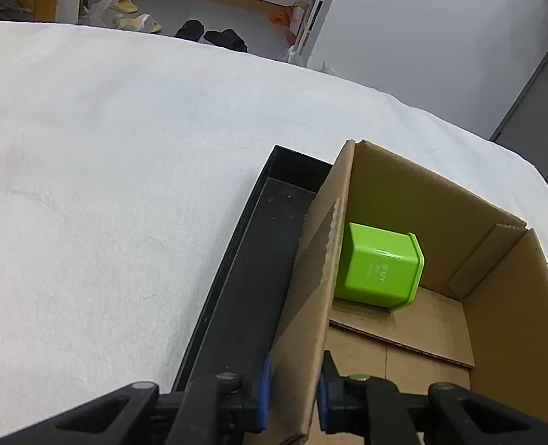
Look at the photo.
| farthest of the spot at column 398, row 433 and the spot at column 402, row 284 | The spot at column 402, row 284. |
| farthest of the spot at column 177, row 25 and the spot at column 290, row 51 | The spot at column 177, row 25. |
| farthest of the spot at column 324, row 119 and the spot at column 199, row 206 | The spot at column 324, row 119. |
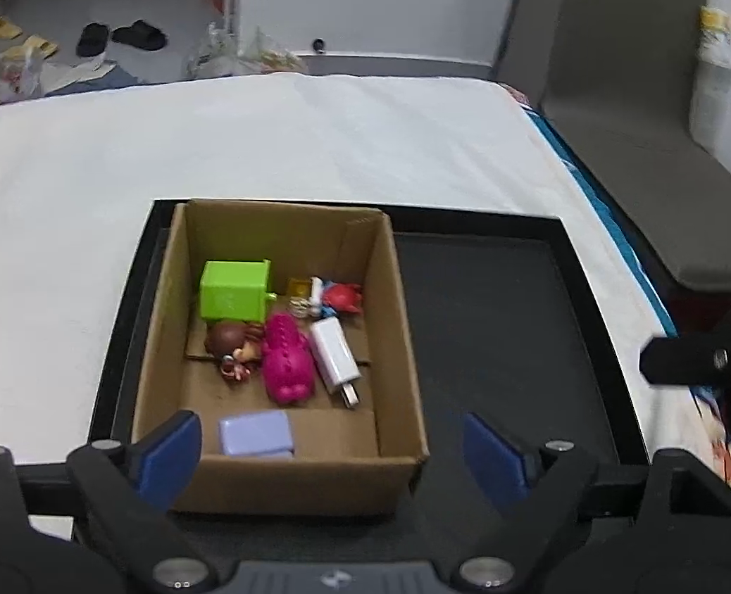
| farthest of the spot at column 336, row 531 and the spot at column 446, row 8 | The spot at column 446, row 8. |
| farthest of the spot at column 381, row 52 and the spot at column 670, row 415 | The spot at column 381, row 52. |
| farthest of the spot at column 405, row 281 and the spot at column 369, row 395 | The spot at column 405, row 281. |
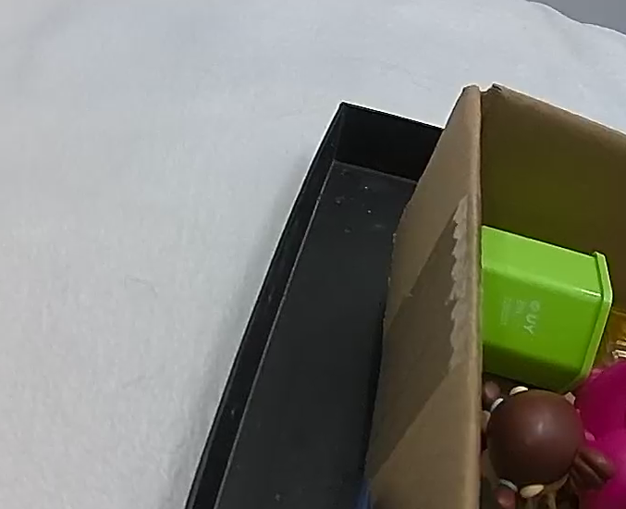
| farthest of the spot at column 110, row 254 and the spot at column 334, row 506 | The spot at column 110, row 254. |
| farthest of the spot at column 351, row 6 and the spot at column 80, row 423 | The spot at column 351, row 6. |
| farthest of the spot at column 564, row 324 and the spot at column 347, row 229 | The spot at column 347, row 229. |
